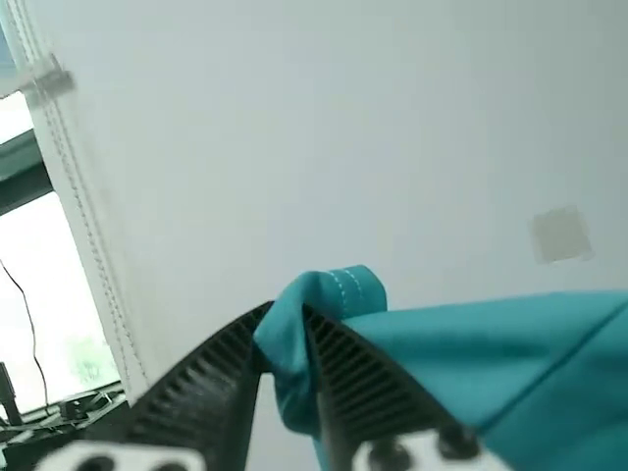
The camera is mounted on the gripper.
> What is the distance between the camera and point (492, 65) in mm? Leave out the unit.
521
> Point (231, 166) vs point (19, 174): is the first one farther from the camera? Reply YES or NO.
NO
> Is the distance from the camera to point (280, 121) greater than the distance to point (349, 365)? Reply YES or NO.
YES
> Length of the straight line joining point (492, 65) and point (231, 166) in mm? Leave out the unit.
337
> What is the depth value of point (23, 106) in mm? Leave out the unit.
610
